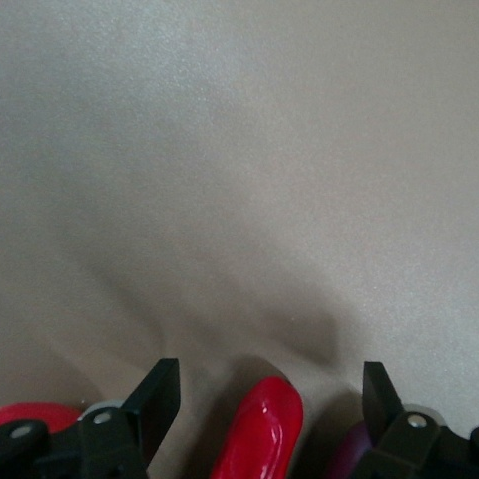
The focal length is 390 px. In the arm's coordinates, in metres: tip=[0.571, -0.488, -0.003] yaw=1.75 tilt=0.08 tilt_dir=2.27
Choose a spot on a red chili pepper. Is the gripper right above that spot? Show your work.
Red chili pepper: at (263, 428)
Going straight down, the gripper lands at: (271, 390)
Gap right in the image ≈ -0.003 m
Gap up in the image ≈ 0.000 m
Image right, in the arm's axes = (cos(yaw), sin(yaw)) = (cos(1.75), sin(1.75)) = (-0.178, 0.984)
Image up, in the arm's axes = (-sin(yaw), cos(yaw)) = (-0.984, -0.178)
Move = gap right · image right + gap up · image up = -0.003 · (-0.178, 0.984) + 0.000 · (-0.984, -0.178) = (0.001, -0.003) m
New position = tip + move = (0.571, -0.488) + (0.001, -0.003) = (0.572, -0.491) m
Distance to move = √(0.001² + (-0.003)²) = 0.003 m
Lined up (within 0.02 m)? 0.003 < 0.02, so yes
